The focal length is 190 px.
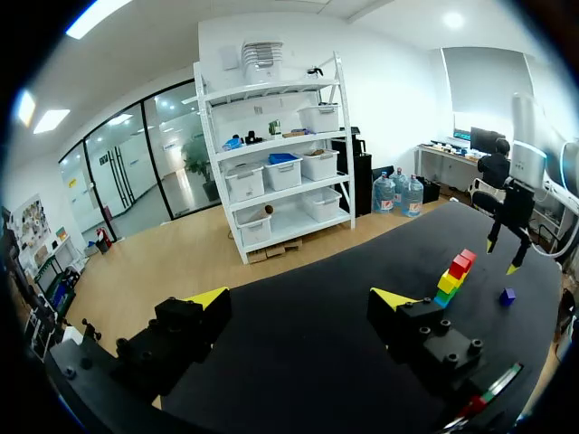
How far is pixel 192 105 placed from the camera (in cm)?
206.1

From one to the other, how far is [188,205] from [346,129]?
8.551ft

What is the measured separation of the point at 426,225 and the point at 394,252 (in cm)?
20.8

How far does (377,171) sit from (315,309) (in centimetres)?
222.5

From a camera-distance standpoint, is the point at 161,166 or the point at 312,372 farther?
the point at 161,166

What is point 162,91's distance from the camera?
175.1 cm

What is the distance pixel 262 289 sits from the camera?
0.424 meters

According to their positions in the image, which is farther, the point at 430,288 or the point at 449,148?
the point at 449,148

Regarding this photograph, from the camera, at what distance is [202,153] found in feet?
8.091

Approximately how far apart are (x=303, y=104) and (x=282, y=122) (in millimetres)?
292

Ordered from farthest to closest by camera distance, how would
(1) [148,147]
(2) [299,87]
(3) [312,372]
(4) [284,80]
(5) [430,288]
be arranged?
(1) [148,147] → (2) [299,87] → (4) [284,80] → (5) [430,288] → (3) [312,372]

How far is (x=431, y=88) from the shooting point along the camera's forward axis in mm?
1975

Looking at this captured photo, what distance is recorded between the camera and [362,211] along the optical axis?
2.018 metres

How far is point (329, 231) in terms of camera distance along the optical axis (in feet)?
6.113

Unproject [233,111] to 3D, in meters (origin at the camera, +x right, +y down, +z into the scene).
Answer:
(-0.593, -1.011, 1.480)

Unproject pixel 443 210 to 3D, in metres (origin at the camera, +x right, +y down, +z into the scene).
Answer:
(0.599, -0.045, 0.616)

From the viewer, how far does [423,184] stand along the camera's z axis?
6.328 feet

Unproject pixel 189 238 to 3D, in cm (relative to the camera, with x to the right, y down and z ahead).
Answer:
(-135.4, 21.4, 209.8)

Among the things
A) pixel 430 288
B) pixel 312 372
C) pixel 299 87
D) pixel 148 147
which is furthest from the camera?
pixel 148 147

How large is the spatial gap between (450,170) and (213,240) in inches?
138.41

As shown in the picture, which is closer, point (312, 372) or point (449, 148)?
point (312, 372)

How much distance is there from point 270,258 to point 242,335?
133.3 centimetres

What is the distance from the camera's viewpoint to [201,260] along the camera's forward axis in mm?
1688
